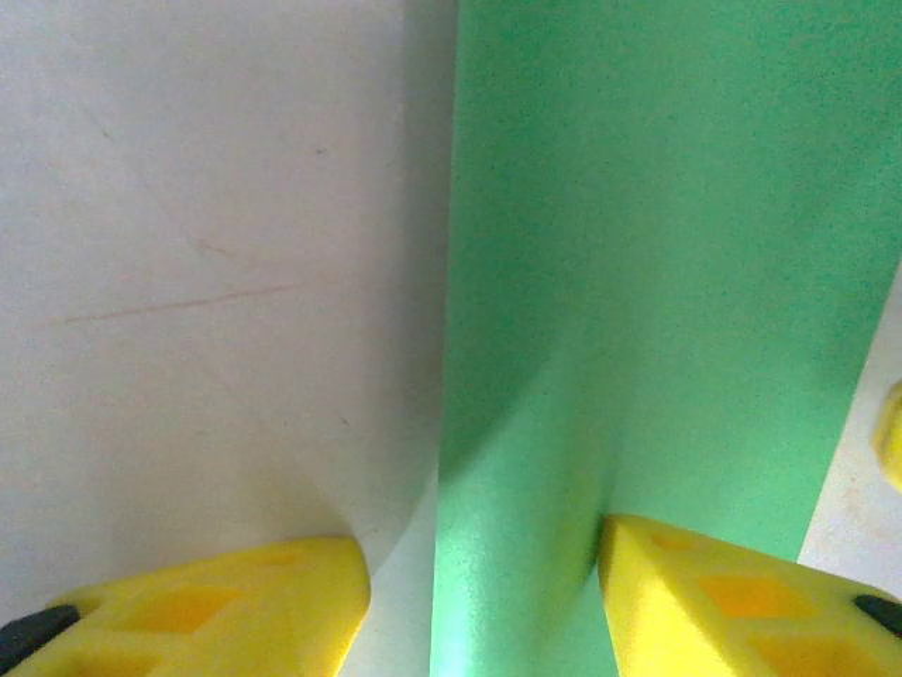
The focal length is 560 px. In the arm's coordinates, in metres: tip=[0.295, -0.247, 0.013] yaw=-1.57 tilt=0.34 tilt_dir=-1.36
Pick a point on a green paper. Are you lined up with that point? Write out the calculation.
Green paper: at (678, 233)
Spot straight below the gripper: (460, 544)
Error right in the picture ≈ 0.031 m
Error up in the picture ≈ 0.051 m
Picture right, in the arm's axes = (cos(yaw), sin(yaw)) = (cos(-1.57), sin(-1.57)) = (0.001, -1.000)
Picture up, in the arm's axes = (-sin(yaw), cos(yaw)) = (1.000, 0.001)
Move = error right × picture right + error up × picture up = 0.031 × (0.001, -1.000) + 0.051 × (1.000, 0.001) = (0.051, -0.031) m
Target = tip + move = (0.295, -0.247) + (0.051, -0.031) = (0.346, -0.278) m
Distance to move = √(0.051² + (-0.031)²) = 0.060 m
Lined up (within 0.02 m)? 0.060 ≥ 0.02, so no
